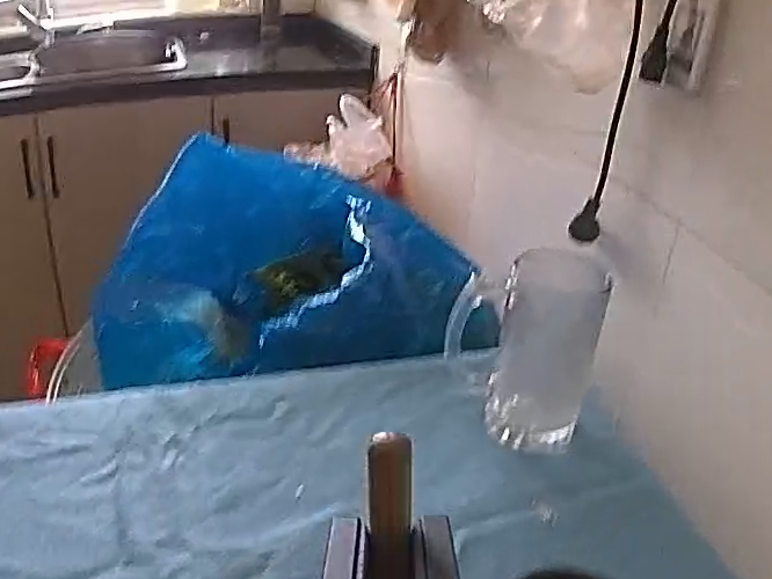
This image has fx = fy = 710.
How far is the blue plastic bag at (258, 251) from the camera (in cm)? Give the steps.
Actual size ≈ 39.0 cm
Endpoints: (112, 267), (435, 232)
Size in pixels = sqrt((435 - 112)^2 + (267 - 232)^2) = 325 px
Distance from the camera = focal length * actual size / size in pixels = 710 * 39.0 / 325 = 85.2 cm
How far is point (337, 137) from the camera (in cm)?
125.7
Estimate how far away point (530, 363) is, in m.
0.555
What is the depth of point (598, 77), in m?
0.669
